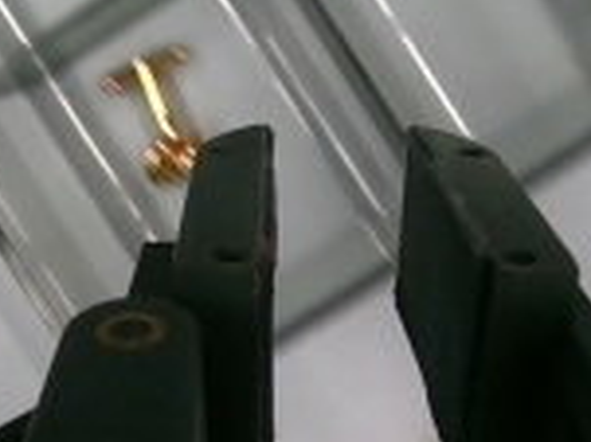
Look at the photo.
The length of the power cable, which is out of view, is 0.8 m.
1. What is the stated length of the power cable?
The stated length of the power cable is 0.8 m.
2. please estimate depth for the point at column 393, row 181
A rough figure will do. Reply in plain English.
169 mm from the camera.
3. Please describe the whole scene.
Two black gripper jaws extend upward from the lower part of the view, with an open gap between them. Beyond them is a clear or pale grey surface crossed by diagonal ridges and bright reflections. A shiny gold-coloured metal piece, with a bar at one end and a rounded, coiled-looking part at the other, lies at the upper left.
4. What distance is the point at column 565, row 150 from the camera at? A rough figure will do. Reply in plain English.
That's 169 mm.
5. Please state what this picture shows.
The picture shows two black gripper jaws above a transparent, ridged surface on which a small, shiny gold-coloured metal item rests.
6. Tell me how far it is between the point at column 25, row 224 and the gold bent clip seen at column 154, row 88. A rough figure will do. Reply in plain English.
About 38 mm.
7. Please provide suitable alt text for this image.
Black gripper jaws near a small gold-coloured metal object on a clear surface.
